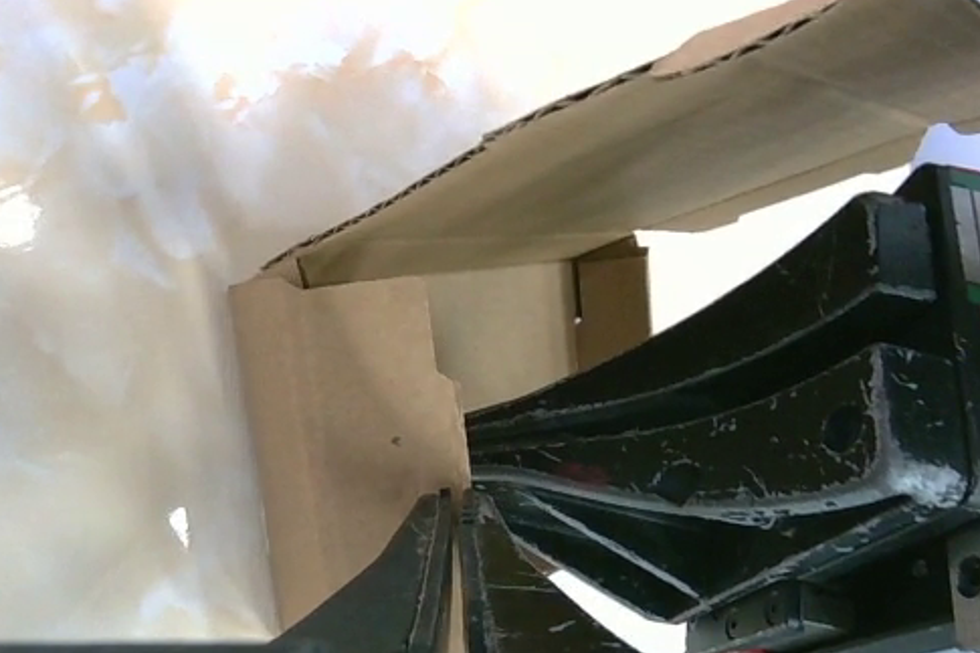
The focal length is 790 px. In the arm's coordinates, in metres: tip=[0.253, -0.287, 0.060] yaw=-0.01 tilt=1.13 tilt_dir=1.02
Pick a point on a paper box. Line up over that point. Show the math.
Paper box: pixel (354, 431)
Where the gripper would land: (298, 497)
Offset right in the image ~ -0.011 m (measured parallel to the ground, though from here the point appears right of the landing spot)
Offset up in the image ~ 0.015 m
Image right, in the arm's axes = (cos(yaw), sin(yaw)) = (cos(-0.01), sin(-0.01)) = (1.000, -0.010)
Image up, in the arm's axes = (-sin(yaw), cos(yaw)) = (0.010, 1.000)
Move = offset right * image right + offset up * image up = -0.011 * (1.000, -0.010) + 0.015 * (0.010, 1.000) = (-0.011, 0.015) m
Goal = tip + move = (0.253, -0.287) + (-0.011, 0.015) = (0.242, -0.272) m
Distance to move = sqrt((-0.011)**2 + 0.015**2) = 0.019 m
Lined up already (within 0.02 m)? 0.019 < 0.02, so yes
